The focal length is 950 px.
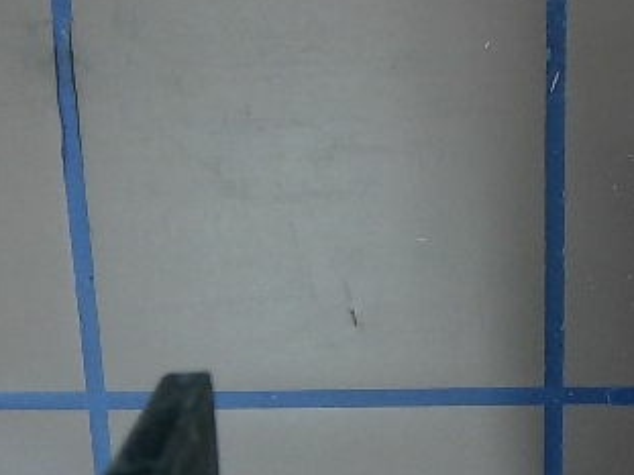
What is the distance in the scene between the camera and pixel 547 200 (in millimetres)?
463

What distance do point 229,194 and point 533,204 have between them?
0.496 feet

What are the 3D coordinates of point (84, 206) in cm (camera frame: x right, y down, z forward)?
(-11.6, -1.6, 49.7)

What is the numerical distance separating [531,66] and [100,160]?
8.56 inches

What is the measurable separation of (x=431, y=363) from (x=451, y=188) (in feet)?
0.30

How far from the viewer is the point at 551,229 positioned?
466 millimetres

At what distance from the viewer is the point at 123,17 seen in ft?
1.53

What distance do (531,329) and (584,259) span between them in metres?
0.04

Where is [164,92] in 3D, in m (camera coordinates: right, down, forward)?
(-0.074, -0.071, 0.474)

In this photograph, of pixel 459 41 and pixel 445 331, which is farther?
pixel 445 331

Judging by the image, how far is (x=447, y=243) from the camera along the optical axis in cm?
47.6

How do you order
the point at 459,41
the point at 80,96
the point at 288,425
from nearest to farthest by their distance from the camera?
the point at 459,41 < the point at 80,96 < the point at 288,425

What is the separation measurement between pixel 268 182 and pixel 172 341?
99mm

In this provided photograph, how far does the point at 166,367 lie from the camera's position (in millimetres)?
516

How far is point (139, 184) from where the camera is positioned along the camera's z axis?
19.28 inches

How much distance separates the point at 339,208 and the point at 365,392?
0.324ft

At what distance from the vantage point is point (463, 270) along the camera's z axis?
0.48 meters

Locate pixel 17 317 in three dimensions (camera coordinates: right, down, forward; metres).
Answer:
(-0.153, 0.040, 0.519)

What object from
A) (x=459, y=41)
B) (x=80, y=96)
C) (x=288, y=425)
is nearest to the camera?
(x=459, y=41)

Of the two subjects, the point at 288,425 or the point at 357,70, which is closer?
the point at 357,70

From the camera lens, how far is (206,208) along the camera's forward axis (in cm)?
48.8

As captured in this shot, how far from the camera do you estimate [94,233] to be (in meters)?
0.50
